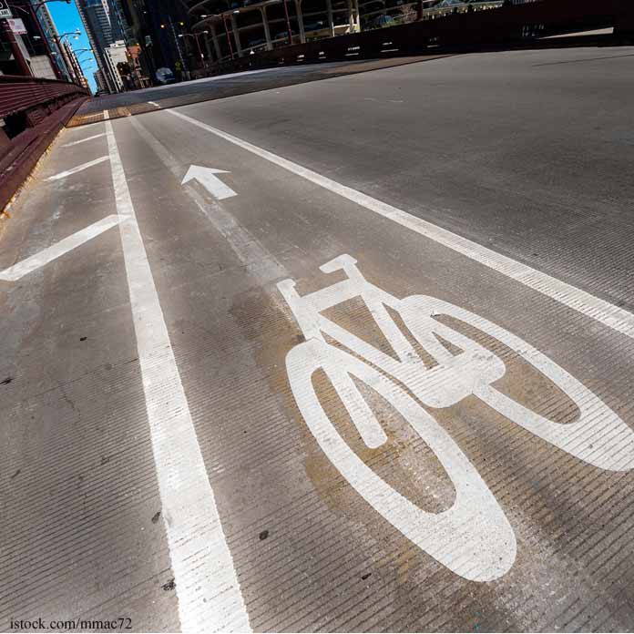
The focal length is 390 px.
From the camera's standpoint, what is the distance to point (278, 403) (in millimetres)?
2246

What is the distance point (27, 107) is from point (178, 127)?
6.17m

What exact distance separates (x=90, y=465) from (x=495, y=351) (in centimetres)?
234

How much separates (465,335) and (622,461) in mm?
1009

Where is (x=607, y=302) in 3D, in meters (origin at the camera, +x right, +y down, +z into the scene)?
(1.94, -0.09, 2.63)

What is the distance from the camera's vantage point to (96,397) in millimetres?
2475

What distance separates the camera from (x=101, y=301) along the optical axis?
3520mm

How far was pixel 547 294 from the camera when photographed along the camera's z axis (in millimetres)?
2773

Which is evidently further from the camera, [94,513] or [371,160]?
[371,160]

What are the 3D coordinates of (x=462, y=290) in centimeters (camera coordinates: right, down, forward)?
(109, -20, 295)

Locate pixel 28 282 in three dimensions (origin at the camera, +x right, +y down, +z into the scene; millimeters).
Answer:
(-3013, -357, 4109)

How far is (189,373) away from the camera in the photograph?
8.42 feet

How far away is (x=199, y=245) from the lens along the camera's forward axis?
14.4 ft

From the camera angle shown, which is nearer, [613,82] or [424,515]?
[424,515]

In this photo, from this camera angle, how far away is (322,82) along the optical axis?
62.5 ft

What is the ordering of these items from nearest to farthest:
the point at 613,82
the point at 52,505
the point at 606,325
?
the point at 52,505, the point at 606,325, the point at 613,82

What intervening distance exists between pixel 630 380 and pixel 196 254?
3758 millimetres

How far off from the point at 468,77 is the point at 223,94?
1372cm

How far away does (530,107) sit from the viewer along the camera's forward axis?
8016 mm

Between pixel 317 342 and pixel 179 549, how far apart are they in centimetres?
140

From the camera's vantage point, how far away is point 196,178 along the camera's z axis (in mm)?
6801

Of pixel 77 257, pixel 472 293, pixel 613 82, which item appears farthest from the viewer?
pixel 613 82

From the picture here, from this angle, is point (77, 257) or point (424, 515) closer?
point (424, 515)
